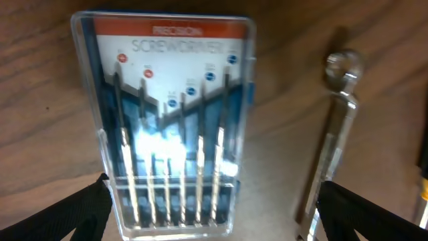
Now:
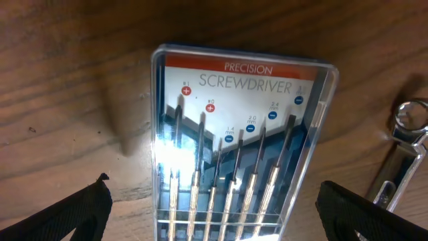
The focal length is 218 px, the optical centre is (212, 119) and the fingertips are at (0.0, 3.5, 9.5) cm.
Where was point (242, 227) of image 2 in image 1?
[200, 188]
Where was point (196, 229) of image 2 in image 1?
[157, 196]
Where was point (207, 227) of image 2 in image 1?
[167, 191]
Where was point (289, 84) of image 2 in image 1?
[220, 44]
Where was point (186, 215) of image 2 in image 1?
[144, 181]
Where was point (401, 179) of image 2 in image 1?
[340, 130]
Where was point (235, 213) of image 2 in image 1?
[191, 176]
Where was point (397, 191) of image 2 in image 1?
[339, 143]
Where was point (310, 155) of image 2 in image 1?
[246, 112]
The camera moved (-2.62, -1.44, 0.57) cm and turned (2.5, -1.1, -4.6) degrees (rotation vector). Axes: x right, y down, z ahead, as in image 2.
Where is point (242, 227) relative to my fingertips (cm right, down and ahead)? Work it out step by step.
Same point in image 1: (200, 188)
Lens distortion: small
Without the rotation = (200, 188) rotated by (-2.5, 1.1, 4.6) degrees = (198, 197)
Disparity in x = 198 - 242 = -44 px
Pixels from centre = 198 - 212 = -14 px
Depth = (focal length * move right - pixels from centre * move ahead) / disparity = (218 * (-2.62) - (-14) * 0.57) / (-44) = (-571.16 - (-7.98)) / (-44) = -563.18 / (-44) = 12.8 cm
Right of the camera = (x - centre x) * depth / focal length = (242 - 212) * 12.8 / 218 = 1.8 cm
Down from the camera = (y - centre y) * depth / focal length = (227 - 119) * 12.8 / 218 = 6.3 cm
From the fingertips = (right, down, depth) - fingertips = (1.8, 6.3, 12.8) - (0.0, 3.5, 9.5) = (1.8, 2.8, 3.3) cm
Between the fingers? no
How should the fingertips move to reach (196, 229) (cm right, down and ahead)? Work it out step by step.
Same point in image 1: (157, 196)
Lens distortion: small
Without the rotation = (157, 196) rotated by (-2.5, 1.1, 4.6) degrees = (154, 202)
Disparity in x = 154 - 196 = -42 px
Pixels from centre = 154 - 212 = -58 px
Depth = (focal length * move right - pixels from centre * move ahead) / disparity = (218 * (-2.62) - (-58) * 0.57) / (-42) = (-571.16 - (-33.06)) / (-42) = -538.1 / (-42) = 12.8 cm
Right of the camera = (x - centre x) * depth / focal length = (196 - 212) * 12.8 / 218 = -0.9 cm
Down from the camera = (y - centre y) * depth / focal length = (229 - 119) * 12.8 / 218 = 6.5 cm
From the fingertips = (right, down, depth) - fingertips = (-0.9, 6.5, 12.8) - (0.0, 3.5, 9.5) = (-0.9, 3.0, 3.3) cm
Between the fingers? no
